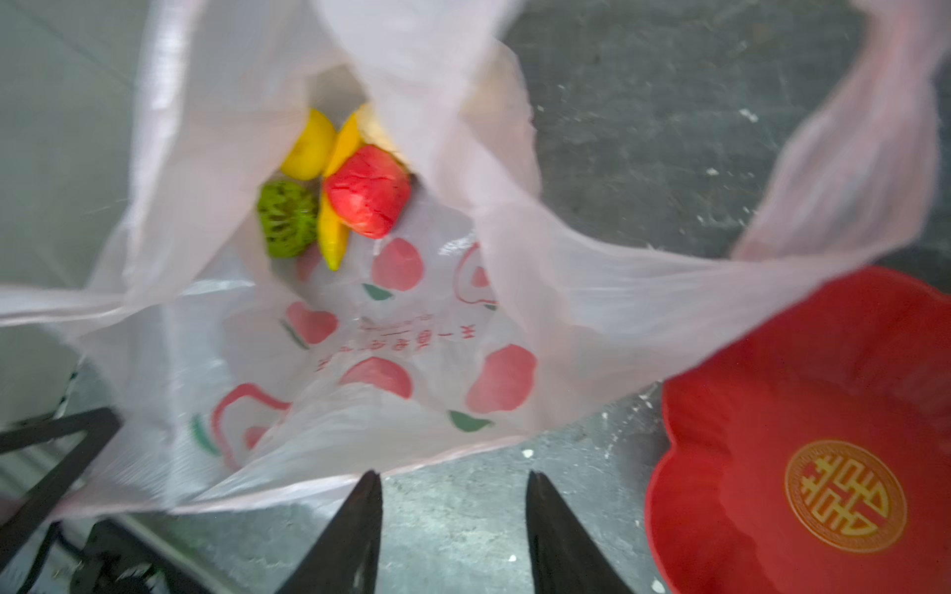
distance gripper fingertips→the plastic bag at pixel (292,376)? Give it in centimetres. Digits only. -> 20.8
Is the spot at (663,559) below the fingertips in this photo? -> yes
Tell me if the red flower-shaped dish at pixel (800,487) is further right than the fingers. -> yes
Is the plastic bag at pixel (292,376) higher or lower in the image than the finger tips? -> higher
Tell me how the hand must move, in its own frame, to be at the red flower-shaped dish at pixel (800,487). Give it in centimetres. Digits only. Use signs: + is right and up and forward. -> (+22.6, -11.4, +7.7)
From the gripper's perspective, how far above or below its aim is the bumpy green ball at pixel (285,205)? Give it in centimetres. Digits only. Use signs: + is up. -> +1.8
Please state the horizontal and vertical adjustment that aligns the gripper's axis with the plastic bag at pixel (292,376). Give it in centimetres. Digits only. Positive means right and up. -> (-12.5, -8.1)
